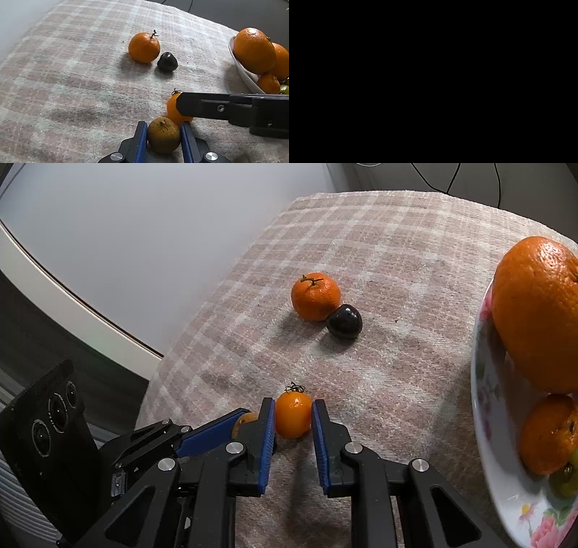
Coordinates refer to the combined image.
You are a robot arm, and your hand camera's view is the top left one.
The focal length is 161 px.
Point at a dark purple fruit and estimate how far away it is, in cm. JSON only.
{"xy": [167, 63], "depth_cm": 18.4}
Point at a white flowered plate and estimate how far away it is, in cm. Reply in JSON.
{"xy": [242, 73], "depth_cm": 19.0}
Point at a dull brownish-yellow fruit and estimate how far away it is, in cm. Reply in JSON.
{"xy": [164, 134], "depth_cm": 10.8}
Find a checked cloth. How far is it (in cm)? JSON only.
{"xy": [62, 78], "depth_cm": 13.7}
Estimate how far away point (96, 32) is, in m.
0.204
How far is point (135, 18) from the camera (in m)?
0.260
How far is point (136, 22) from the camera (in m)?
0.250
